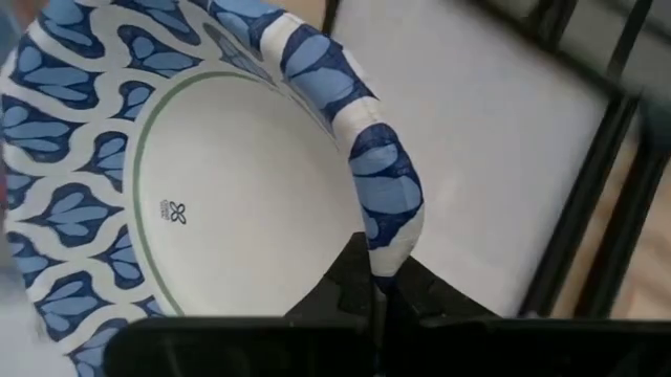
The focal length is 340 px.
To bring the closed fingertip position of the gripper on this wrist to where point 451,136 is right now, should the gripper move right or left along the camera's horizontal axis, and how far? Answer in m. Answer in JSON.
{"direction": "right", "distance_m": 0.099}

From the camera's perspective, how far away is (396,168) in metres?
0.074

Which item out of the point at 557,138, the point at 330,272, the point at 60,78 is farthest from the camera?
the point at 557,138

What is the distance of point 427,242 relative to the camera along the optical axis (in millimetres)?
292

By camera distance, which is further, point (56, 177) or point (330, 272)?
point (56, 177)

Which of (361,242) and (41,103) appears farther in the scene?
(41,103)

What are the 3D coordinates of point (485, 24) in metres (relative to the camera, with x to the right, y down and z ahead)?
(0.156, -0.174, 0.354)

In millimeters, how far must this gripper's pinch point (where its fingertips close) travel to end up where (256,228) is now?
57

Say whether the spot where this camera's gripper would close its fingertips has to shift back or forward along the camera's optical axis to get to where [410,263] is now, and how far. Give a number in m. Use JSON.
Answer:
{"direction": "back", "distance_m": 0.027}

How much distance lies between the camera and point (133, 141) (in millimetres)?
152

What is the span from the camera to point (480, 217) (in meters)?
0.307

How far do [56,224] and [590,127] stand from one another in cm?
43.7

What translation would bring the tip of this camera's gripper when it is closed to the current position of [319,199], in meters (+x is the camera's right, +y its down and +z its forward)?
(-0.018, -0.015, 0.022)

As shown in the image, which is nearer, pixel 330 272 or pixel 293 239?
pixel 330 272

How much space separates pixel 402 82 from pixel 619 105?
22.9cm

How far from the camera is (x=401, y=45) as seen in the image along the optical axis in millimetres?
346

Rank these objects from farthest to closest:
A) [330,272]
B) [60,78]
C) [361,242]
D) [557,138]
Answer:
[557,138], [60,78], [361,242], [330,272]

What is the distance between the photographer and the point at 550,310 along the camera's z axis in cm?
28.5

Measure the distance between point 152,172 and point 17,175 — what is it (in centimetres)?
5.0

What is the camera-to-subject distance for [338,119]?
0.077m

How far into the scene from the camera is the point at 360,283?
0.235 feet

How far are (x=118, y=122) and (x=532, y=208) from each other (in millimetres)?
327

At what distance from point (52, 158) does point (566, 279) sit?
367 millimetres

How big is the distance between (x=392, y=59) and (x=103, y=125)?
0.890 ft

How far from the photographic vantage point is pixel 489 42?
35.2 centimetres

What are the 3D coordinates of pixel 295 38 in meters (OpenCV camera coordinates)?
(-0.010, -0.036, 0.081)

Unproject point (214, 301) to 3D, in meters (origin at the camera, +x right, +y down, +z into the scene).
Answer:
(-0.056, 0.050, 0.153)
